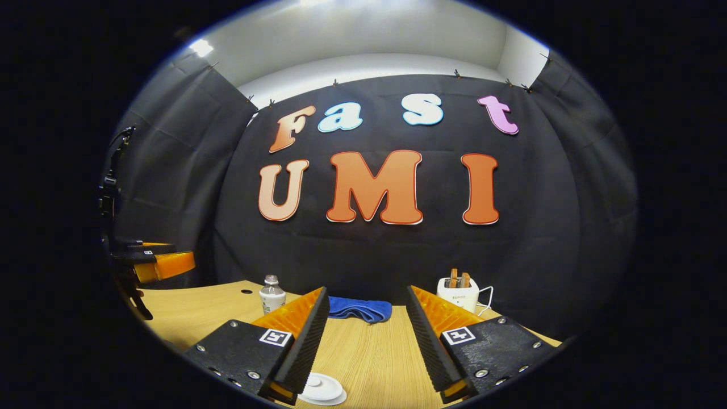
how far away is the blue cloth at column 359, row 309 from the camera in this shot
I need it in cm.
About 49.1 cm

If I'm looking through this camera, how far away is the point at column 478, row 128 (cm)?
About 56.9 cm

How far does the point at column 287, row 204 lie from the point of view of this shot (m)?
About 0.711 m

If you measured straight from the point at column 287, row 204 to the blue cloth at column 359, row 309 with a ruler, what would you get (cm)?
About 53.7 cm

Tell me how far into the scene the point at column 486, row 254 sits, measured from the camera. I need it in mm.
About 502 mm

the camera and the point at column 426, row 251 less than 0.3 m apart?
No

